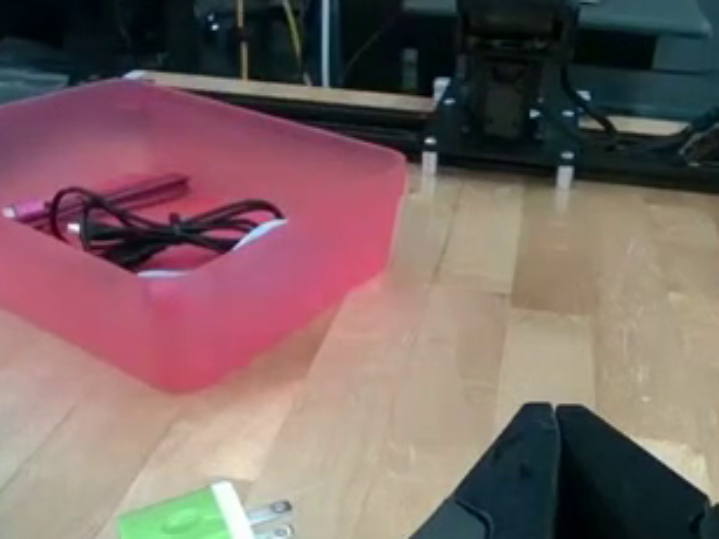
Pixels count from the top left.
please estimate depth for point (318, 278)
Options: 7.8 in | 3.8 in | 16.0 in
16.0 in
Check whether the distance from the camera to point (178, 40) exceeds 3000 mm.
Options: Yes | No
No
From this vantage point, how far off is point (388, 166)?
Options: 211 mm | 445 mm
445 mm
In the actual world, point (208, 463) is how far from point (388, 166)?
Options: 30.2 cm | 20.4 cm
20.4 cm
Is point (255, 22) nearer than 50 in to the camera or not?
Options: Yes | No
No
